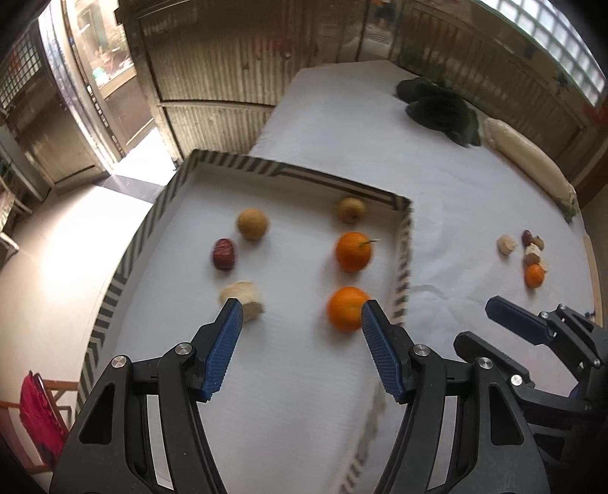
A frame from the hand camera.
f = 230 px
Prompt: Which one's further back, the spot at pixel <114, 264> or the spot at pixel <371, 319>?
Response: Of the spot at pixel <114, 264> and the spot at pixel <371, 319>, the one sitting further away is the spot at pixel <114, 264>.

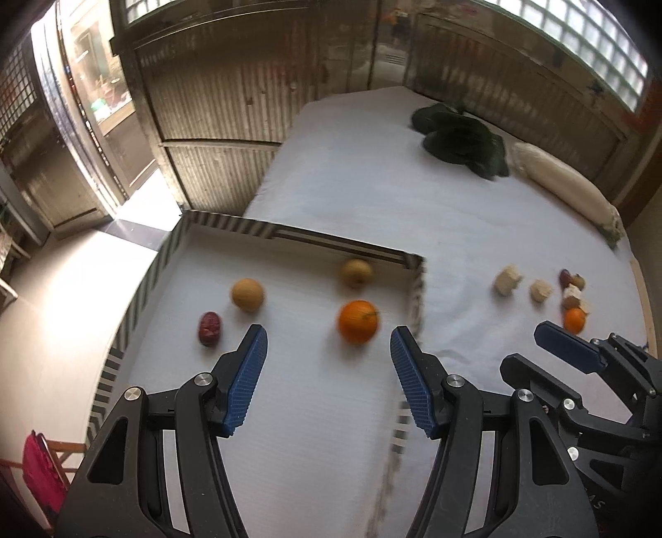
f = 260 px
Prompt: Which one's further back, the spot at pixel <518, 275> or the spot at pixel <336, 179>?
Response: Of the spot at pixel <518, 275> and the spot at pixel <336, 179>, the one sitting further away is the spot at pixel <336, 179>.

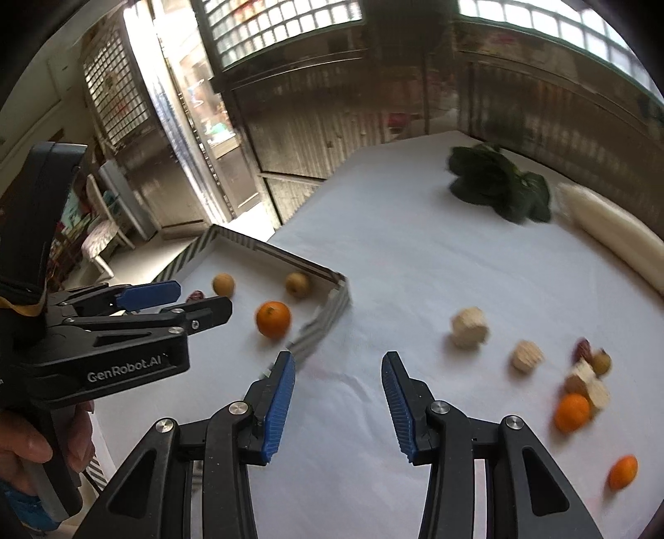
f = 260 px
Prompt: Which one's further back, the spot at pixel <346, 189> or the spot at pixel <469, 221>?
Response: Of the spot at pixel <346, 189> and the spot at pixel <469, 221>, the one sitting further away is the spot at pixel <346, 189>.

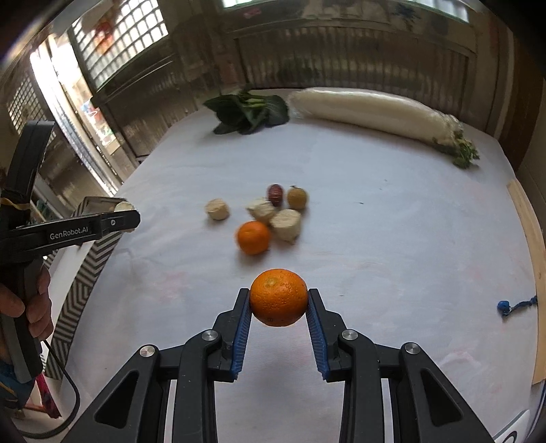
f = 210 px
Prompt: Which one's further back, the spot at pixel <122, 234> or the spot at pixel <309, 338>?
Response: Of the spot at pixel <122, 234> and the spot at pixel <309, 338>, the one sitting further away is the spot at pixel <122, 234>.

